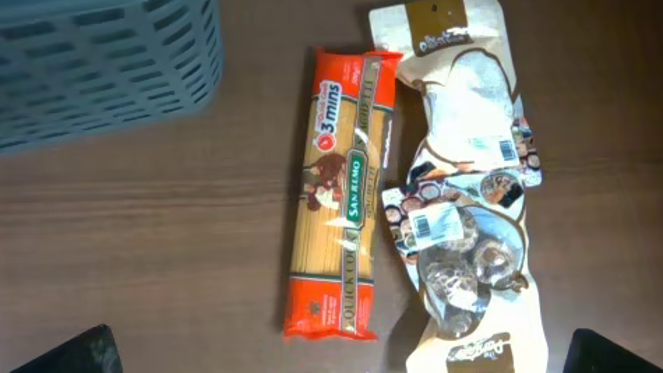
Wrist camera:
Q1. Give the 3D distance separating the point at x=658, y=91 and the point at x=438, y=182.
A1. 32.0 centimeters.

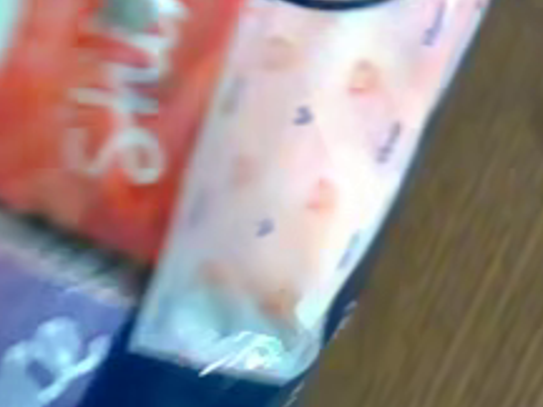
Q2. Give the 3D distance separating the point at x=529, y=375 and the point at x=111, y=11.
A2. 9.3 centimeters.

